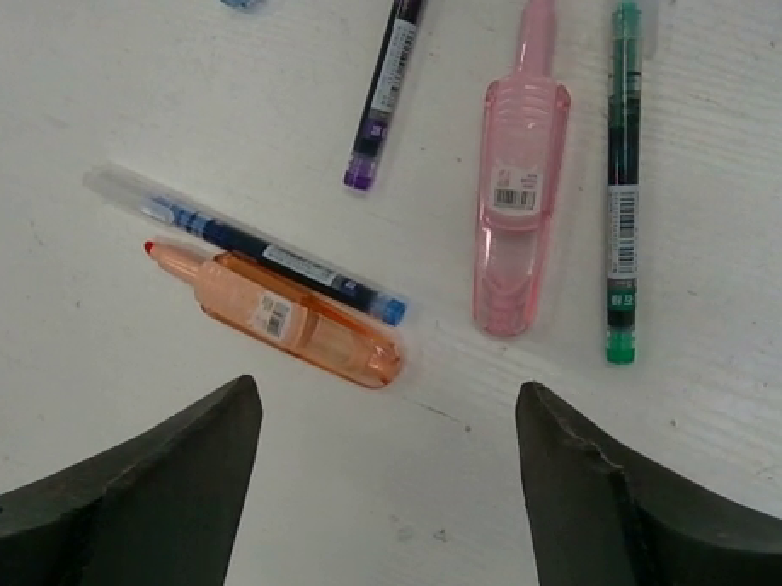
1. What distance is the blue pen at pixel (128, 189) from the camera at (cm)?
27.7 cm.
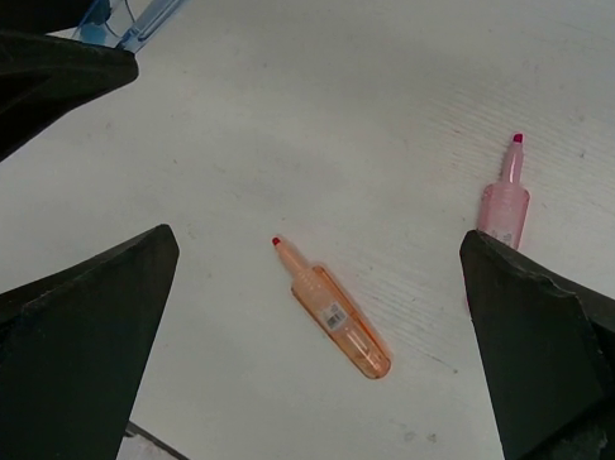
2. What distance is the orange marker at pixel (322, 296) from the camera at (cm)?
33.1 cm.
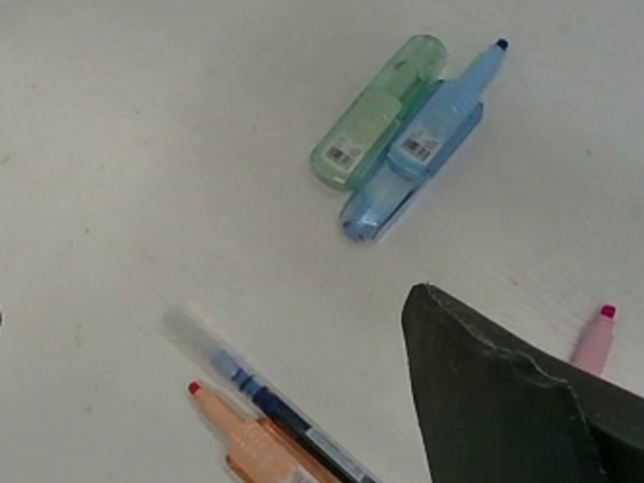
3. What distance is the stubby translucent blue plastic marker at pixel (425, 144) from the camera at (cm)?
34.3 cm.
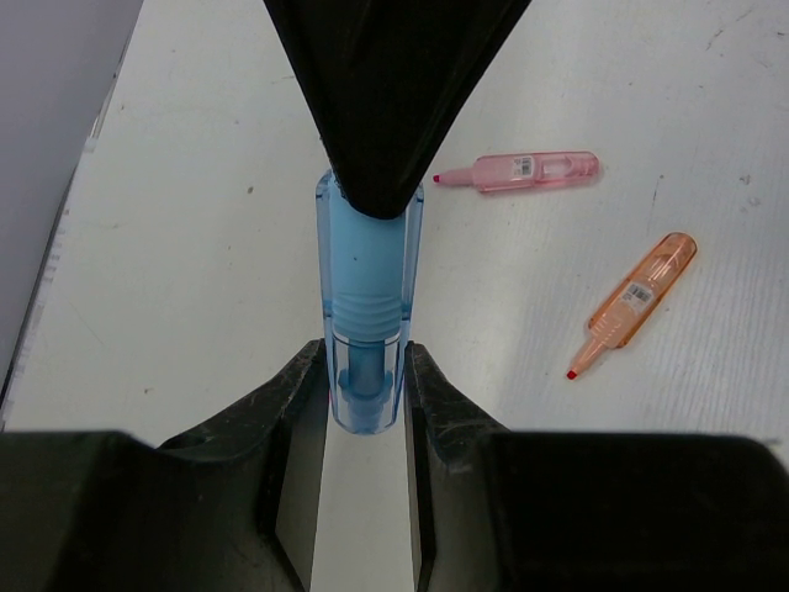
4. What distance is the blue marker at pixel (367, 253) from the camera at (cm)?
12.2 cm.
